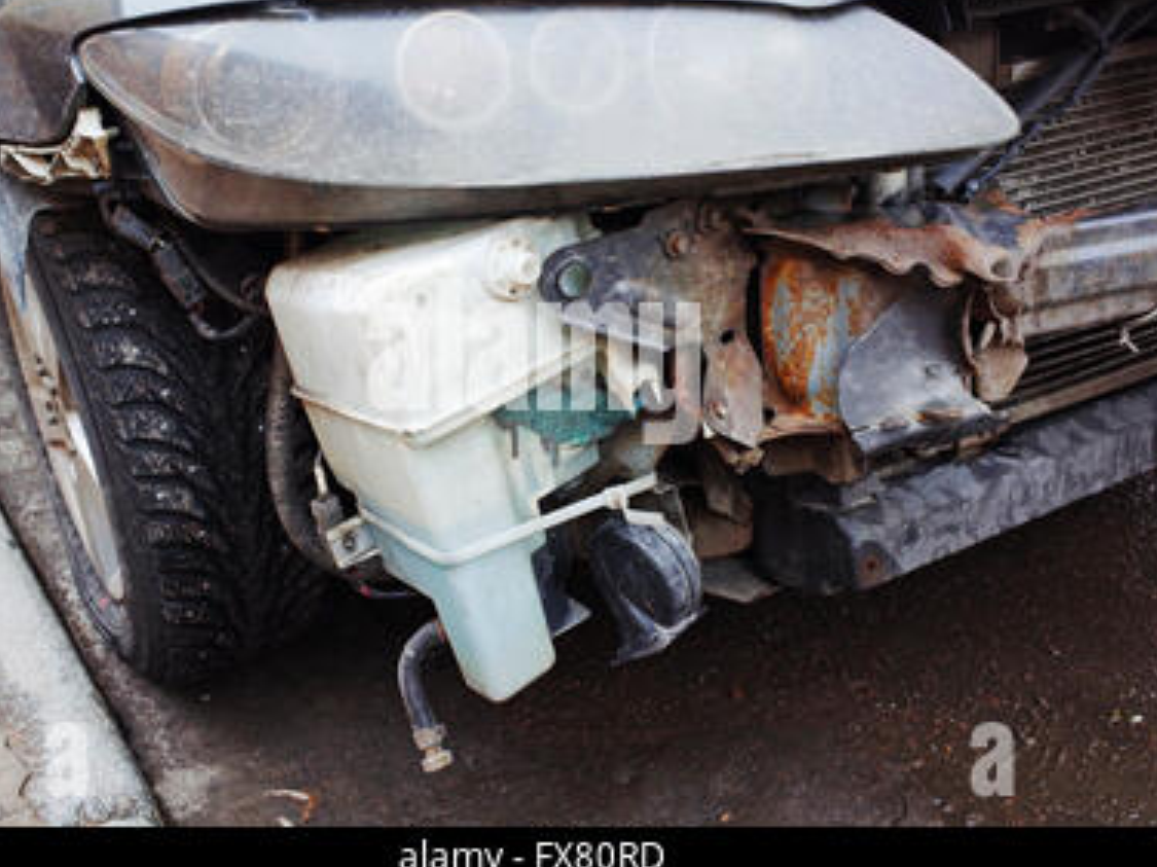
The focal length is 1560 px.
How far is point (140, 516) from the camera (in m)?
1.260
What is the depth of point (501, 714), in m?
1.424
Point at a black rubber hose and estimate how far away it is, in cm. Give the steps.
Pixel: (291, 464)
Edges: (276, 347), (310, 560)
Size in the image = √((310 - 276)² + (560 - 347)²) = 216 px
Real size ≈ 17.0 cm
Depth = focal length · real size / size in the image = 1560 · 17.0 / 216 = 122.8 cm
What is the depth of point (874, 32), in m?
1.077
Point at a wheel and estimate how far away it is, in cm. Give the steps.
Pixel: (158, 464)
Edges: (66, 223), (232, 661)
Size in the image = √((232 - 66)² + (661 - 223)²) = 468 px
Real size ≈ 38.3 cm
Depth = focal length · real size / size in the image = 1560 · 38.3 / 468 = 127.7 cm
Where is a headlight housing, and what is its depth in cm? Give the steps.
Pixel: (526, 106)
Edges: (118, 106), (998, 97)
Size in the image = √((998 - 118)² + (106 - 97)²) = 880 px
Real size ≈ 57.4 cm
Depth = focal length · real size / size in the image = 1560 · 57.4 / 880 = 101.8 cm
